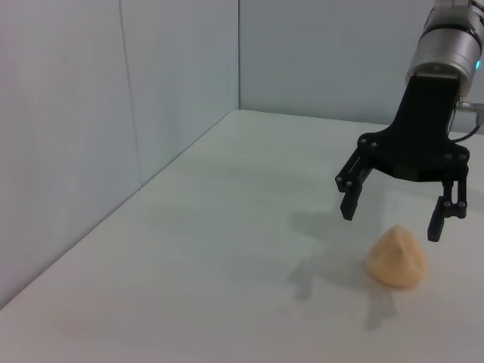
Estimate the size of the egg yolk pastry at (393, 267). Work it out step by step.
Real size ≈ 5.4 cm
Edges: (380, 282), (417, 240)
Apparent size = sqrt((417 - 380)^2 + (282 - 240)^2) = 56 px
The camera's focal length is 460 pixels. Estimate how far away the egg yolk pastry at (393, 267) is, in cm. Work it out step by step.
Depth = focal length * real size / apparent size = 460 * 5.4 / 56 = 44.4 cm
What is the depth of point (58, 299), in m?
0.443
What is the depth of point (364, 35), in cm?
80.7
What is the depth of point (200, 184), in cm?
64.8
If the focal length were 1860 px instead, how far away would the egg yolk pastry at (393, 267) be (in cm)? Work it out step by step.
Depth = focal length * real size / apparent size = 1860 * 5.4 / 56 = 179.4 cm
